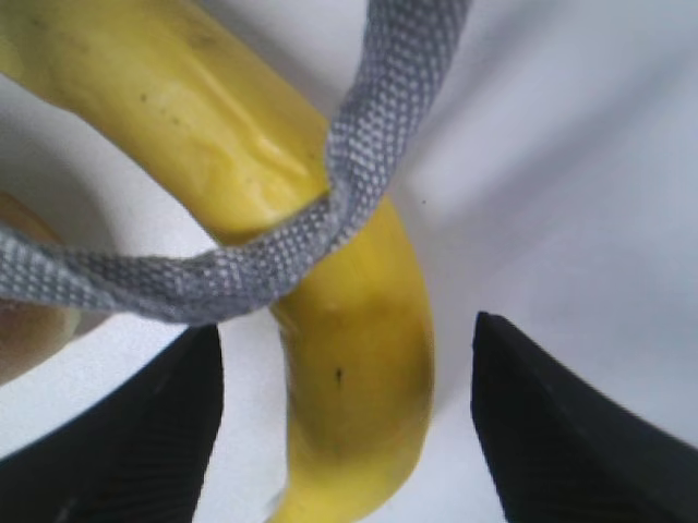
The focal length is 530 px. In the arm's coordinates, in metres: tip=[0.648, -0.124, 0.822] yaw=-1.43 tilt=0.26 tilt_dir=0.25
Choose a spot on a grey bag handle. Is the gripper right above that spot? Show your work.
Grey bag handle: pixel (250, 262)
Going straight down, the gripper lands at: (346, 353)
Gap right in the picture: about -0.019 m
Gap up in the picture: about 0.024 m
Picture right, in the arm's axes = (cos(yaw), sin(yaw)) = (cos(-1.43), sin(-1.43)) = (0.140, -0.990)
Picture up, in the arm's axes = (-sin(yaw), cos(yaw)) = (0.990, 0.140)
Move = gap right * picture right + gap up * picture up = -0.019 * (0.140, -0.990) + 0.024 * (0.990, 0.140) = (0.021, 0.022) m
Goal = tip + move = (0.648, -0.124) + (0.021, 0.022) = (0.669, -0.102) m
Length of the move = sqrt(0.021^2 + 0.022^2) = 0.030 m
Lined up (within 0.02 m)? 0.030 >= 0.02, so no
